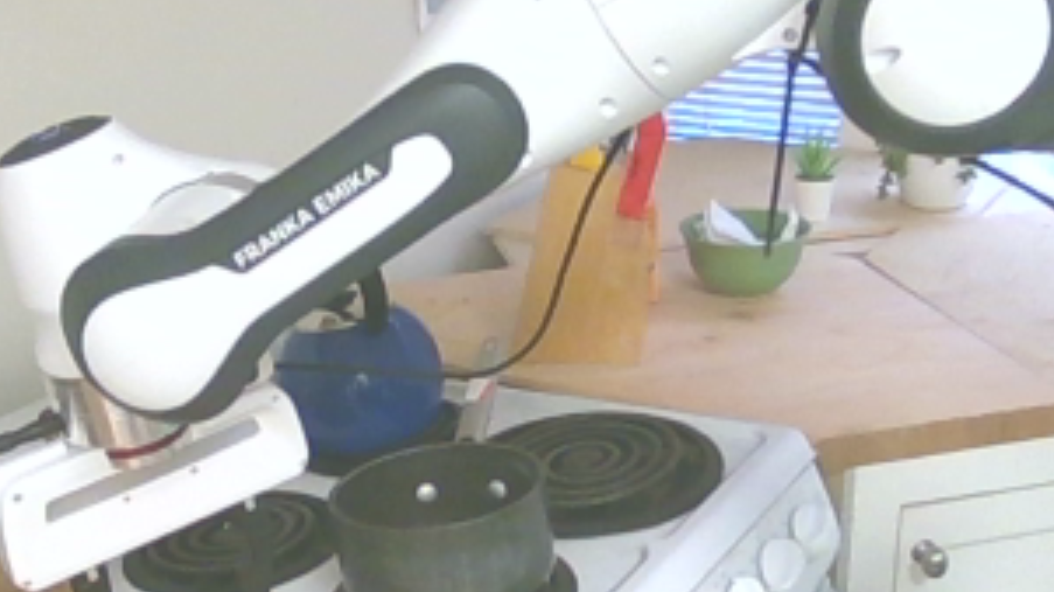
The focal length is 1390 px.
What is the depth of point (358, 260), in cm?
64.7
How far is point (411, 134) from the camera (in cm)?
62.2
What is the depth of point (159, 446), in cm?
83.0
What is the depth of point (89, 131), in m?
0.748
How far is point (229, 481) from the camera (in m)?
0.879
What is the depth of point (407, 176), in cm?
63.0
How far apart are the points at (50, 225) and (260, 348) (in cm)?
15.9
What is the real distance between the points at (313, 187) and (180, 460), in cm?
28.0
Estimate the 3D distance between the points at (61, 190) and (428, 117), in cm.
23.3
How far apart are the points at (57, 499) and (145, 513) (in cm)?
5.6
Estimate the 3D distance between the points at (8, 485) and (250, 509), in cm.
16.2
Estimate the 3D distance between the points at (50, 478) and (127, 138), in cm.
20.4
